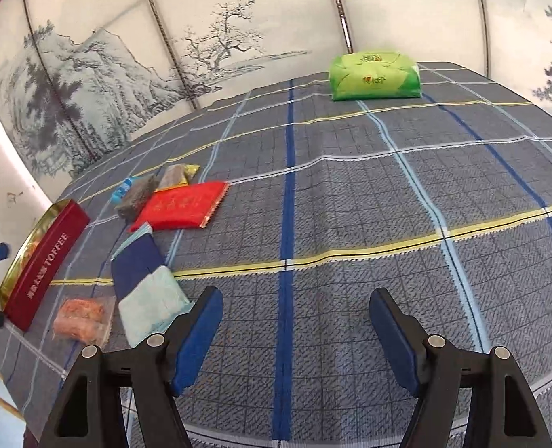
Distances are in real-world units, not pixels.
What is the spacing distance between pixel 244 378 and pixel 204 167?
0.829 feet

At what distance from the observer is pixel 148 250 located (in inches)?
7.66

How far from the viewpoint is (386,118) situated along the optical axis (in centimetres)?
26.1

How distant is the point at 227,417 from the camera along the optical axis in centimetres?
10.0

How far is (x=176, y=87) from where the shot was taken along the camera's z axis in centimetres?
65.7

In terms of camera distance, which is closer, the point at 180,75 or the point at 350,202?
the point at 350,202

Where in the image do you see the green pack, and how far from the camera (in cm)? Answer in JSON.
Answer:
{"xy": [375, 76], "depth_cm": 28.5}

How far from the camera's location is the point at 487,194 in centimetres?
14.0

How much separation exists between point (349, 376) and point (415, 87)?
0.357m

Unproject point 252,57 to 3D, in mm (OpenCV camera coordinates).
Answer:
(-76, -472, 591)

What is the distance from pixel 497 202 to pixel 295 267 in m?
0.161

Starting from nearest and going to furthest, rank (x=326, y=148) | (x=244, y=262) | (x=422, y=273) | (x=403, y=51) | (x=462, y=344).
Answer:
(x=462, y=344) → (x=422, y=273) → (x=244, y=262) → (x=326, y=148) → (x=403, y=51)

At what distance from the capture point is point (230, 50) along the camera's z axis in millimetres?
577

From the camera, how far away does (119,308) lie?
15.7cm

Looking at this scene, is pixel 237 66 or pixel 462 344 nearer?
pixel 462 344

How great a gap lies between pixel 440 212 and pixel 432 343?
0.114 metres

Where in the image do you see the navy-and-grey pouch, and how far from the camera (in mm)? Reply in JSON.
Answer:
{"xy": [144, 282], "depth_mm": 167}

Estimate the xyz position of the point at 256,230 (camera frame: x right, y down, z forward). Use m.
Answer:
(-0.015, 0.005, 0.192)

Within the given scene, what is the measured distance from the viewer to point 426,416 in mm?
38
